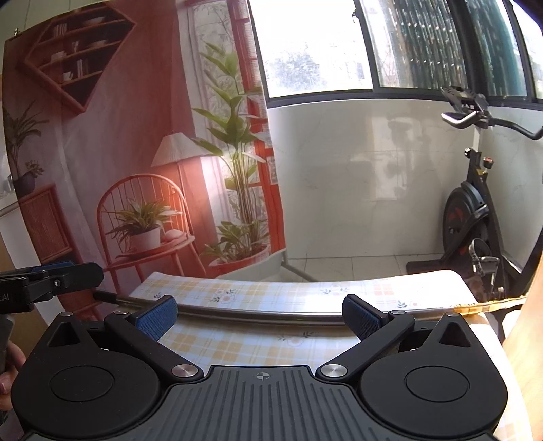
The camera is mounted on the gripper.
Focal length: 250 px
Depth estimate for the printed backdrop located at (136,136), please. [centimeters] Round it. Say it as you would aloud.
Eighty-eight centimetres

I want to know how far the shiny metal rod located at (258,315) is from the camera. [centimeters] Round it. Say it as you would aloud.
Fifty centimetres

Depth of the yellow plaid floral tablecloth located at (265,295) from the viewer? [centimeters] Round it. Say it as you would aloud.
Sixty-one centimetres

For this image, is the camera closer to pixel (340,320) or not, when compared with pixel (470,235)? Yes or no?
Yes

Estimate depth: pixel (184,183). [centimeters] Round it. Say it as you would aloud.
One hundred five centimetres

